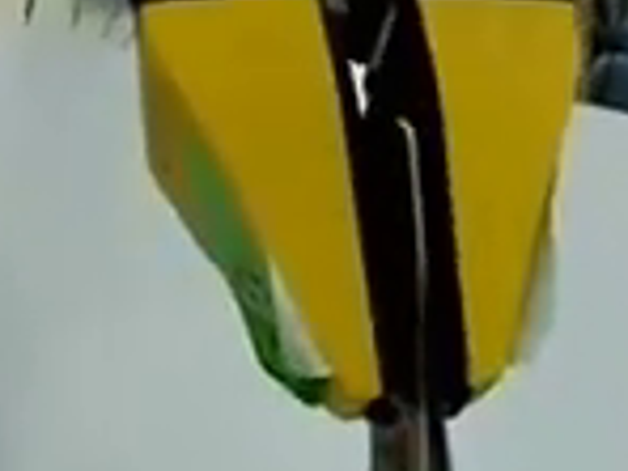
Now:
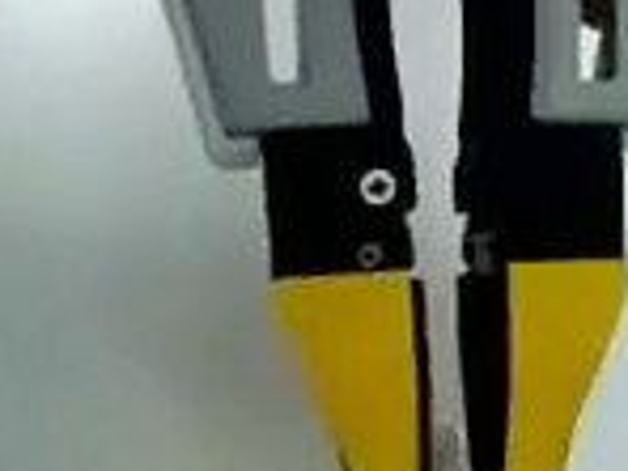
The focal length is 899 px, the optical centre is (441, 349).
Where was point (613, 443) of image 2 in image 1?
out of view
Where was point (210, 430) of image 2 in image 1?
out of view
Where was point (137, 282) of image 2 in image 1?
out of view
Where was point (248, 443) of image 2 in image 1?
out of view
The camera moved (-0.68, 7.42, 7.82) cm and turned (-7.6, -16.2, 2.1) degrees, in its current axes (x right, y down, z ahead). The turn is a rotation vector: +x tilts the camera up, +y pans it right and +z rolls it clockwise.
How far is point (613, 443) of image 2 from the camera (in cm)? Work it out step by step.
In image 1: out of view, so can't triangulate
Depth by eye: about 17.6 cm
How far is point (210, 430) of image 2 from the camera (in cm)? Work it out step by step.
In image 1: out of view, so can't triangulate
Depth by eye: about 17.3 cm
